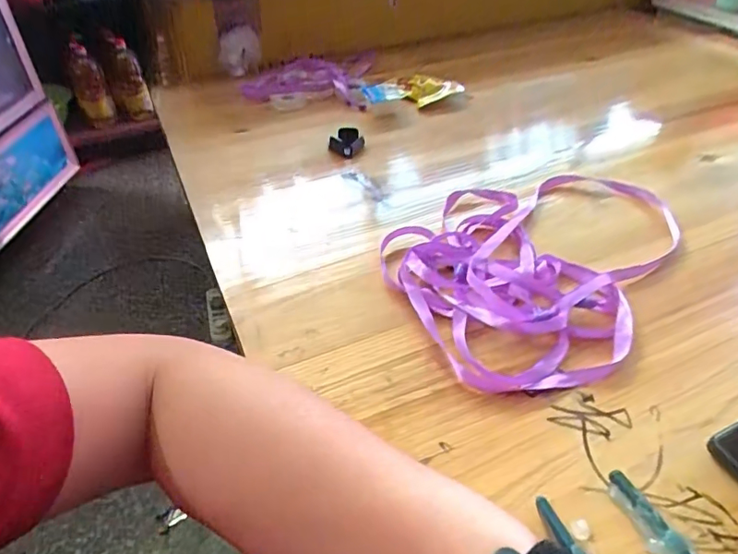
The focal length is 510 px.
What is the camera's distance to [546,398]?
334 mm

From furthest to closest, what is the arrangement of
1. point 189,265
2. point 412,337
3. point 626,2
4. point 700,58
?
point 189,265
point 626,2
point 700,58
point 412,337

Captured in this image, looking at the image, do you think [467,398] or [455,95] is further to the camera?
[455,95]

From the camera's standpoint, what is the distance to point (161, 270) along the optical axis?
66.95 inches

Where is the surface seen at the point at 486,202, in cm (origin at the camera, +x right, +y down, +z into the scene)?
(10.7, -6.9, 48.8)

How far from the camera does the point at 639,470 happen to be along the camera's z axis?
0.992 ft

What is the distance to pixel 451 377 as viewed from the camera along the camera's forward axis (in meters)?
0.343

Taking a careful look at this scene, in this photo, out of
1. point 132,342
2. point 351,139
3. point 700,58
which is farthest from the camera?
point 700,58

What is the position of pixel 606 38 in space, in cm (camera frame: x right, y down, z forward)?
(39.5, -40.0, 90.4)

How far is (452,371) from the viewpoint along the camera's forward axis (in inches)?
13.60

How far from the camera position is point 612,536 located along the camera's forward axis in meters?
0.274

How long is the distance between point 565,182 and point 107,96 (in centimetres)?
228.5

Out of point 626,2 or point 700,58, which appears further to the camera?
point 626,2

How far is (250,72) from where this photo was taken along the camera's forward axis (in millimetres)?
782

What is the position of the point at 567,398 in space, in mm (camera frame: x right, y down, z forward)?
(123, 76, 334)

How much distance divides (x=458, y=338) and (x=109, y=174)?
2.058 m

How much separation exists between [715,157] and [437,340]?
0.412 metres

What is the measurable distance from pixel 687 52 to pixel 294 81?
1.914 ft

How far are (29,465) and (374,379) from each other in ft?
0.664

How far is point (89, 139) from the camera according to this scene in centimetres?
203.5

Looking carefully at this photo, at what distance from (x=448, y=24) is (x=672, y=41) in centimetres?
33.2

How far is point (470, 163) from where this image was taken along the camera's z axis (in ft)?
1.939

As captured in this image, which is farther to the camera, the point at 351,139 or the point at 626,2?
the point at 626,2
